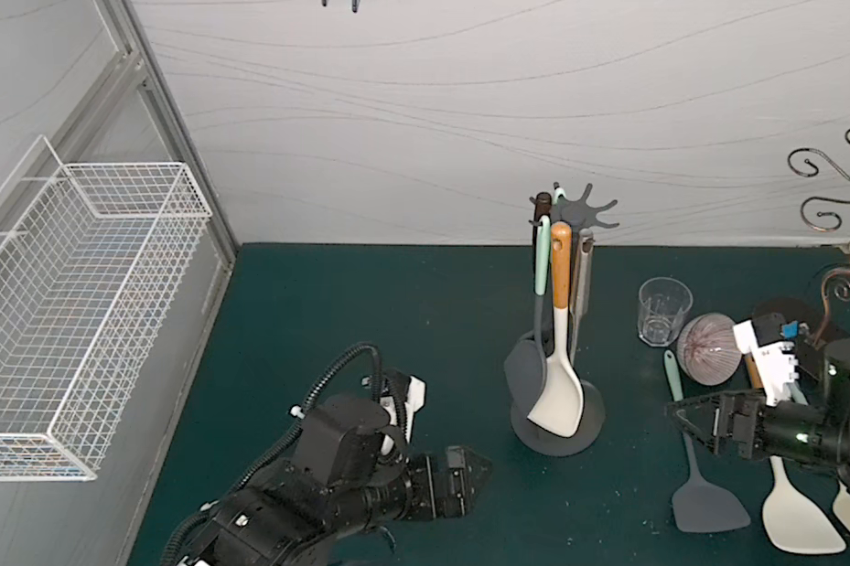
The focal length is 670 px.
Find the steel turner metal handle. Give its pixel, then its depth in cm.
(583, 250), 70.6 cm
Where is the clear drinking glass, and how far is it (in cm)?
(664, 300), 110.4 cm
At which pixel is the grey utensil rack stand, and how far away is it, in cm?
(579, 213), 71.5 cm
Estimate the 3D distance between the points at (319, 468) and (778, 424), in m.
0.429
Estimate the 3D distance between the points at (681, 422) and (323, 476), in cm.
36.5
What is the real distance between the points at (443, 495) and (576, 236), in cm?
29.0
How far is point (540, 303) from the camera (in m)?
0.792
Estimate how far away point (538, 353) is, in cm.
86.2
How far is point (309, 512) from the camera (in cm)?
53.7
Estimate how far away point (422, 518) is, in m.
0.634
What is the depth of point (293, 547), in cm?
49.6
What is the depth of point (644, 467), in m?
0.969
